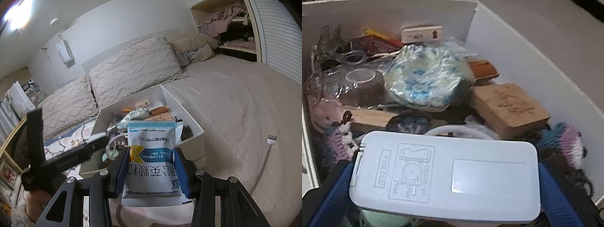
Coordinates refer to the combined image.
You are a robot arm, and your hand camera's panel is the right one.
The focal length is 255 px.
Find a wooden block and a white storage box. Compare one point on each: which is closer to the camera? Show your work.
Wooden block: pixel (512, 109), depth: about 24.4 cm
White storage box: pixel (550, 76), depth: about 27.9 cm
Depths: 24.4 < 27.9
Closer to the camera: wooden block
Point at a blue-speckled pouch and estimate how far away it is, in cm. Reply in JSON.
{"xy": [425, 80], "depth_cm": 23.0}
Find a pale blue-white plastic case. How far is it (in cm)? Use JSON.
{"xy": [446, 179], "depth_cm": 9.9}
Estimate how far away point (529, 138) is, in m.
0.235
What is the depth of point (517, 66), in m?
0.322
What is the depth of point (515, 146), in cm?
10.8
